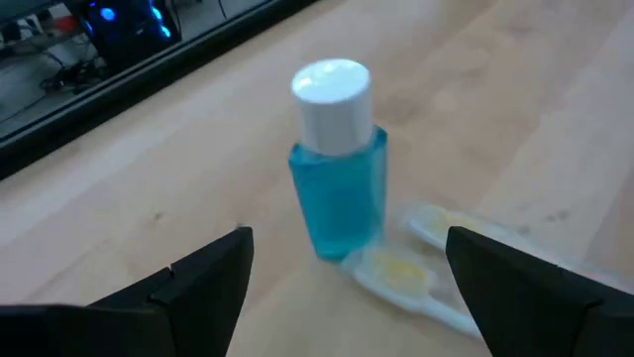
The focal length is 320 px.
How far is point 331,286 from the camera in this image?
0.142 m

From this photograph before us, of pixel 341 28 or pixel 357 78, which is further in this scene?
pixel 341 28

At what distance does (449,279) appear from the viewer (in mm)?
138

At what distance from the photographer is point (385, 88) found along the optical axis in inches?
9.05

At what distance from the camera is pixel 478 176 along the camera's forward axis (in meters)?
0.171

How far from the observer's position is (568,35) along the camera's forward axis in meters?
0.247

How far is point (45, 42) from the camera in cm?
190.8

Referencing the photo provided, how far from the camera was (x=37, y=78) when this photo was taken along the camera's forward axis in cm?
196.2

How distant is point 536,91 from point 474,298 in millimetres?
179

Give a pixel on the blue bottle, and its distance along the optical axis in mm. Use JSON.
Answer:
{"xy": [338, 164], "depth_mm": 98}

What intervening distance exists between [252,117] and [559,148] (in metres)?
0.190

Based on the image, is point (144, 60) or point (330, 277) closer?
point (330, 277)

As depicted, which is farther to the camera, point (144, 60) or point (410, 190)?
point (144, 60)

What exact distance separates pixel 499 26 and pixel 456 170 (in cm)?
17.4

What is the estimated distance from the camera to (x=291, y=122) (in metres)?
0.219

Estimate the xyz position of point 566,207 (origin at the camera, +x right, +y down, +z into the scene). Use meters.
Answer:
(0.118, 0.012, 0.152)

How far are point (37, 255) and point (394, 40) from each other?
0.289m

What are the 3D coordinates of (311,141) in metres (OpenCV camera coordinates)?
(-0.002, -0.012, 0.092)

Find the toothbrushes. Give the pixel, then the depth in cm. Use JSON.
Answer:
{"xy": [416, 273], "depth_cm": 14.0}
